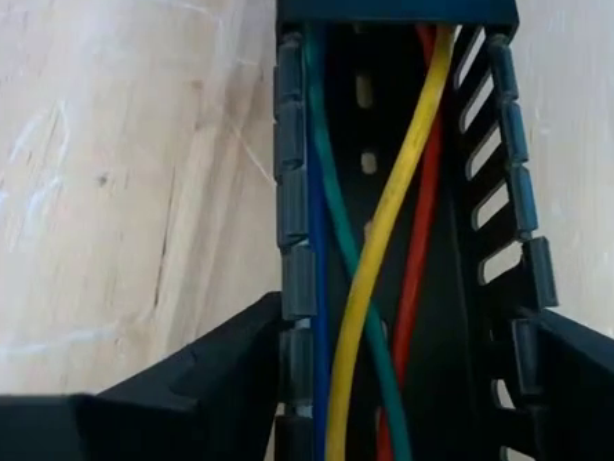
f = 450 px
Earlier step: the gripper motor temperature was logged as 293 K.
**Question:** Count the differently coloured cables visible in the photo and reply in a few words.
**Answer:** Four cables

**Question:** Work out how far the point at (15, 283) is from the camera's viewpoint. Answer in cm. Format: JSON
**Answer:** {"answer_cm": 12.6}

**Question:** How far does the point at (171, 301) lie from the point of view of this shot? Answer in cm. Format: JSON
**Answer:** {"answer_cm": 12.4}

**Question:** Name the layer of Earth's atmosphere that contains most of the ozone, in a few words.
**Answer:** The stratosphere

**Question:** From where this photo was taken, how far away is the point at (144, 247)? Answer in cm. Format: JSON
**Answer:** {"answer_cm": 12.9}

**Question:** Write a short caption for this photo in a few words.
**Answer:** Colourful wires in a slotted duct

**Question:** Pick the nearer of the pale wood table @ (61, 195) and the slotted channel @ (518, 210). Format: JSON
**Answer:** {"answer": "slotted channel"}

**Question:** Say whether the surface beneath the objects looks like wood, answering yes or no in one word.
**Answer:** Yes

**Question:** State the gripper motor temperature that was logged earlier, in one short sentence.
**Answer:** The gripper motor temperature was logged as 293 K.

